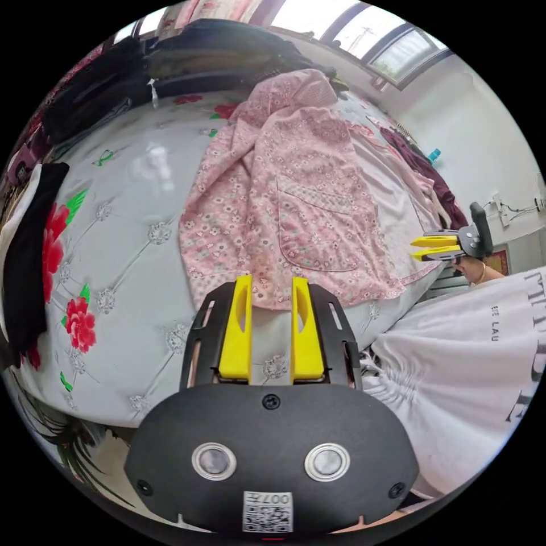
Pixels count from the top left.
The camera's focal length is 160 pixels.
**What's the z-distance of the spot at pixel x=266, y=303 from the camera?**
7.1 inches

**Work out how far the spot at pixel x=149, y=308 is from the camera's viewpoint.**
5.8 inches

**Tell me whether the spot at pixel x=406, y=264 is closer to the camera than the spot at pixel x=184, y=176.**
No

**What depth does the camera see the spot at pixel x=148, y=215 at?**
6.4 inches

**What is the Euclidean distance between the spot at pixel x=266, y=303 and the spot at pixel x=406, y=264?**
13.7 inches

**How far into the scene is the spot at pixel x=165, y=332, counting from the camera?**
5.8 inches

**What is the true 3D distance from the spot at pixel x=148, y=215 to the spot at pixel x=264, y=296?**
7.3 inches

